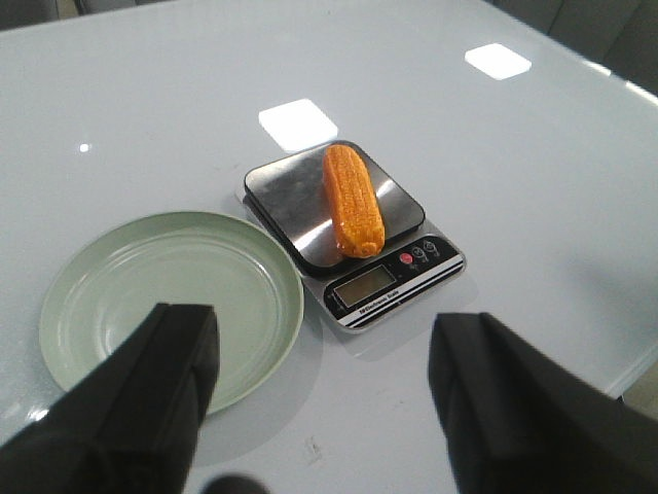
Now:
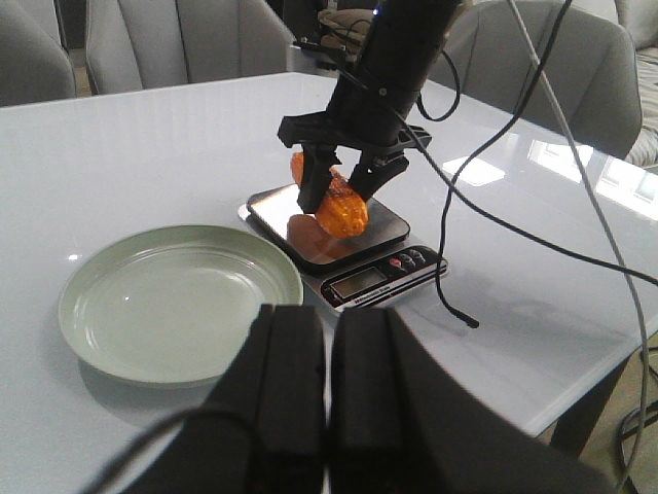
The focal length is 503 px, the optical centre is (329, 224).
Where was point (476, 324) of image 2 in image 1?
hidden
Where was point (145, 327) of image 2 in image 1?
hidden
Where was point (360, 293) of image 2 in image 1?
[366, 301]
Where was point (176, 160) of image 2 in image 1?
[167, 112]
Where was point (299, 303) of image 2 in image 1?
[300, 314]
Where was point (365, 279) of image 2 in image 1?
[372, 281]
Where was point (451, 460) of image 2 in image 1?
on the gripper
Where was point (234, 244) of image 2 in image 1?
[231, 235]
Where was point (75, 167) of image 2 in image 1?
[56, 124]
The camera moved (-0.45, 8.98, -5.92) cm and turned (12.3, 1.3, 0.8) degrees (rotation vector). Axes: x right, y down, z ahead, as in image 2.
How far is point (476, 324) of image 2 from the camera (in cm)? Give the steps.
Same point in image 1: hidden, so can't triangulate
Estimated depth ≈ 47.2 cm
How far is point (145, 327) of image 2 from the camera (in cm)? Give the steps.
Same point in image 1: hidden, so can't triangulate
Estimated depth ≈ 42.0 cm
